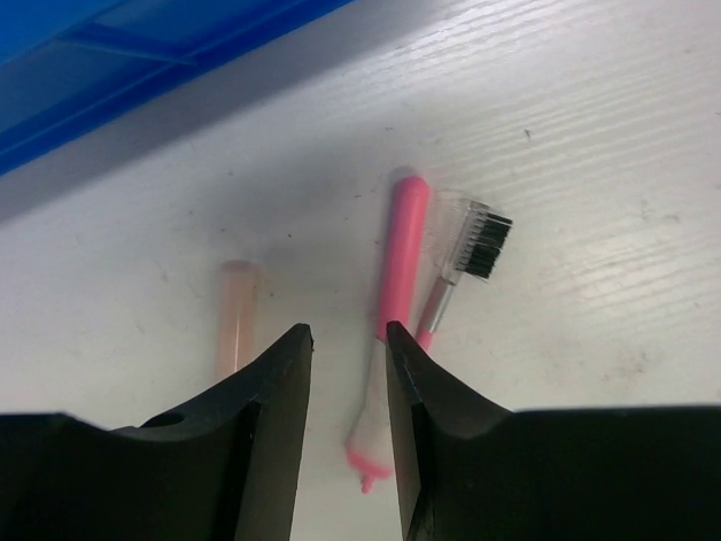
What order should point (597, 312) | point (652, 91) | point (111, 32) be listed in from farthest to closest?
point (597, 312)
point (652, 91)
point (111, 32)

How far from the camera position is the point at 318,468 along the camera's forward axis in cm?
19.8

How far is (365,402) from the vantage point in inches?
7.21

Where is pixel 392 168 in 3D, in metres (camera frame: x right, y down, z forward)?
(0.010, -0.034, 0.151)

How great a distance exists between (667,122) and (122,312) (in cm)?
20.4

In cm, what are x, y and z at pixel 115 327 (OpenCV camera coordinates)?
(-9.9, 2.3, 18.3)

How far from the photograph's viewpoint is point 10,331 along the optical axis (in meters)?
0.188

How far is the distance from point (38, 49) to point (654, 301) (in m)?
0.184

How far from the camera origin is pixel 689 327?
16.1 centimetres

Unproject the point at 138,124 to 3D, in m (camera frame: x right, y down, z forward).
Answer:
(-0.075, -0.049, 0.153)

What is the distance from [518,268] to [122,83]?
13.6 cm

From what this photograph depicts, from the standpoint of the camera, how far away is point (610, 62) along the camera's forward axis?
134 mm

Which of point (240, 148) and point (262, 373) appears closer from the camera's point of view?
point (262, 373)

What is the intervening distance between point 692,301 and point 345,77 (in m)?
0.142

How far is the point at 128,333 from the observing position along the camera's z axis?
18.3 cm

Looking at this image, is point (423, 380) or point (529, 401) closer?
point (423, 380)

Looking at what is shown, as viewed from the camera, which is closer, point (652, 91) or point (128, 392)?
point (652, 91)

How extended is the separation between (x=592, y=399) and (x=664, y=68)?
0.118 meters

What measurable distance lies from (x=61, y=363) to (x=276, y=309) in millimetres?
100

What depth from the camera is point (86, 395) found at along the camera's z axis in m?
0.196

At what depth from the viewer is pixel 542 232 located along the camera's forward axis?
6.05 inches

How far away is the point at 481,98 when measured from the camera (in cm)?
14.1

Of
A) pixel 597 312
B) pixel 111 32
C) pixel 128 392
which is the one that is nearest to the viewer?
pixel 111 32
